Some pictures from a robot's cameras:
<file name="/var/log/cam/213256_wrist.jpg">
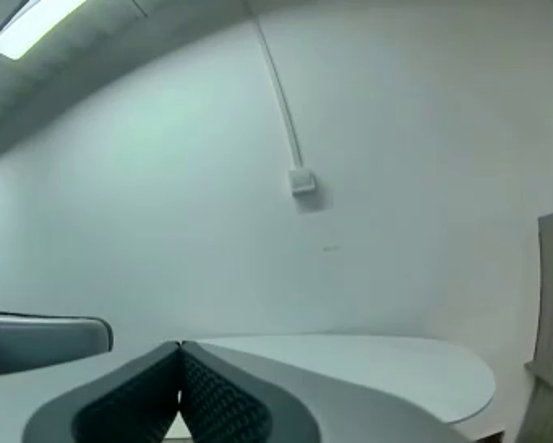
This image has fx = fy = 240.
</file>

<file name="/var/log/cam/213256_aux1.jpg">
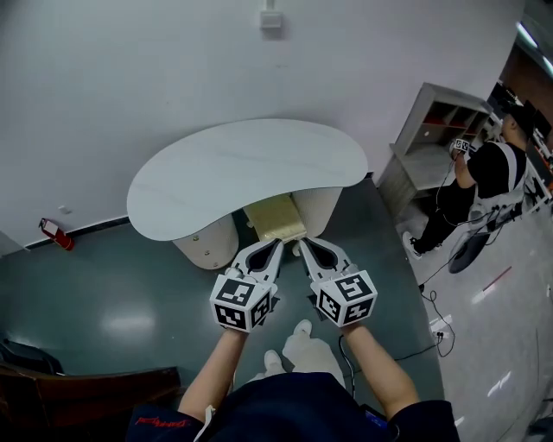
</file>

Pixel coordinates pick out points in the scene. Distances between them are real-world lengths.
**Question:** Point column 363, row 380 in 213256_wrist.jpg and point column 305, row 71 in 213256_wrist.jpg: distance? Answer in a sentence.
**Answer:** The Euclidean distance from point column 363, row 380 in 213256_wrist.jpg to point column 305, row 71 in 213256_wrist.jpg measures 1073 millimeters.

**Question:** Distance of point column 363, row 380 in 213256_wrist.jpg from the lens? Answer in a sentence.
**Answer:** The z-distance from the camera to point column 363, row 380 in 213256_wrist.jpg is 585 millimeters.

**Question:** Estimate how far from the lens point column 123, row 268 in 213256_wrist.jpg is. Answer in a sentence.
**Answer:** From the lens, point column 123, row 268 in 213256_wrist.jpg is about 1007 millimeters away.

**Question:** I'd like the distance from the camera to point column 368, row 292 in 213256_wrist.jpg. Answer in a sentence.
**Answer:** Point column 368, row 292 in 213256_wrist.jpg is at a depth of 912 millimeters.

